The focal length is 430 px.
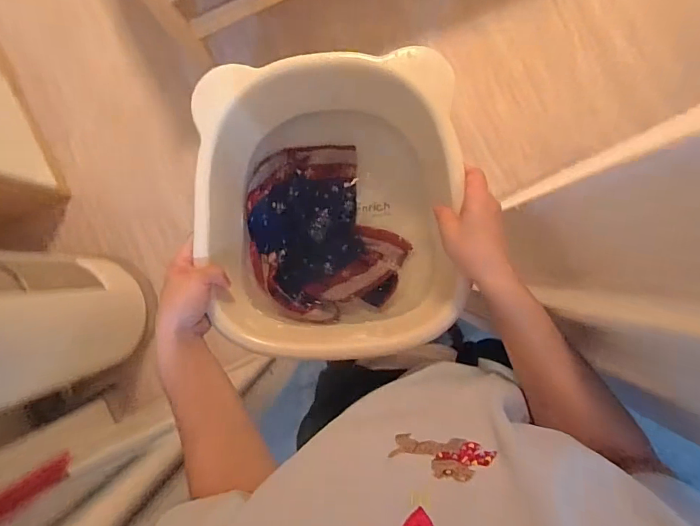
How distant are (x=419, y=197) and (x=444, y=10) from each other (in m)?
1.01

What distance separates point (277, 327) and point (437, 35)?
1.18 m

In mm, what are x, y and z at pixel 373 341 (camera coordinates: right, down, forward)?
(27, 92, 499)

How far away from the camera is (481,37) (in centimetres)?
131.8

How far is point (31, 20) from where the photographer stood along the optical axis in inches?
56.09

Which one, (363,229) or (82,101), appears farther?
(82,101)

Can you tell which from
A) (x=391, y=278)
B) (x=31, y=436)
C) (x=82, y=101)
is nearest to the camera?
(x=391, y=278)

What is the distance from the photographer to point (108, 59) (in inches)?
56.39

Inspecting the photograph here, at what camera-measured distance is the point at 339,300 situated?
56.9 centimetres

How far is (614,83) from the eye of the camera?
1.34m

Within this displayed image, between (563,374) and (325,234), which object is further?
(325,234)

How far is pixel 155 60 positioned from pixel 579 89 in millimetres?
1394

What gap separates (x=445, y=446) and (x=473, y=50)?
133.3 centimetres

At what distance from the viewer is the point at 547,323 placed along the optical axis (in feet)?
1.31

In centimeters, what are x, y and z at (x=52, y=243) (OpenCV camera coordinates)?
(-102.2, -6.8, 146.1)

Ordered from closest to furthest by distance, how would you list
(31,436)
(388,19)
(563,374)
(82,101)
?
(563,374)
(31,436)
(388,19)
(82,101)

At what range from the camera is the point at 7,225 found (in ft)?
4.24

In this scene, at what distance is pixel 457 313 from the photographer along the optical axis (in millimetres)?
481

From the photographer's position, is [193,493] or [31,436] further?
[31,436]

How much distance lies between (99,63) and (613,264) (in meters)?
1.65

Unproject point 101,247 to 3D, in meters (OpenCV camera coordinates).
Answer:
(-0.882, -0.053, 1.512)

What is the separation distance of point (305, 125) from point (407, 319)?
0.29 metres

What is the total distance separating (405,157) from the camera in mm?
573
